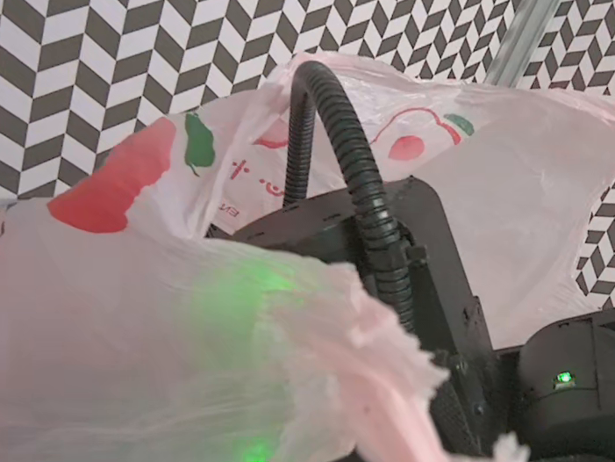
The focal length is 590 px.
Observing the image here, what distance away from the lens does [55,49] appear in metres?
0.504

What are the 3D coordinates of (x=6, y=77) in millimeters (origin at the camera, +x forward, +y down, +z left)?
(500, -99, 200)

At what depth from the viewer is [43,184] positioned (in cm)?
55.5

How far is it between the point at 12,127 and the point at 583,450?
0.480 m

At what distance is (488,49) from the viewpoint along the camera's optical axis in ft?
2.423

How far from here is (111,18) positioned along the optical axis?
0.510 m

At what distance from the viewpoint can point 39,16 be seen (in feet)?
1.600

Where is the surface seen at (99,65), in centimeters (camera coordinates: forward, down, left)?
(52.5, -11.8, 14.9)

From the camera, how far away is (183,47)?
1.796 ft

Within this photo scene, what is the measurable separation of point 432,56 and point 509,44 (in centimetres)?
12.6

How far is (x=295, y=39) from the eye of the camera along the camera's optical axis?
1.945 feet

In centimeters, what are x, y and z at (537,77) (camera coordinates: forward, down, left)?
(73.8, -19.1, -30.8)

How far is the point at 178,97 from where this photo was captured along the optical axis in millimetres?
570

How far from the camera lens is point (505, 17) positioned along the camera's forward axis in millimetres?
721
